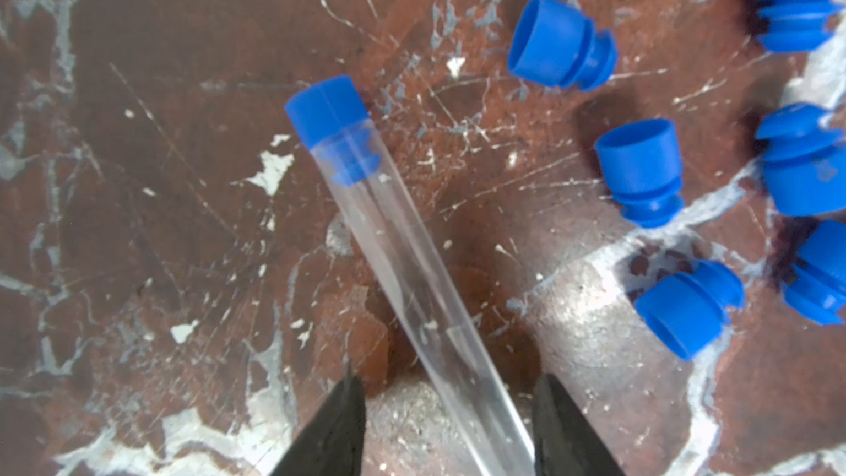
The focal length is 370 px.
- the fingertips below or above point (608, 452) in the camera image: above
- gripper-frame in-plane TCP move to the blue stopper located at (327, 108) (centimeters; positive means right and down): -2.5, -6.6
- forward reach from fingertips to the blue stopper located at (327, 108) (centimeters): 1.4
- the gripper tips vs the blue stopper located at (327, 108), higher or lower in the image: lower
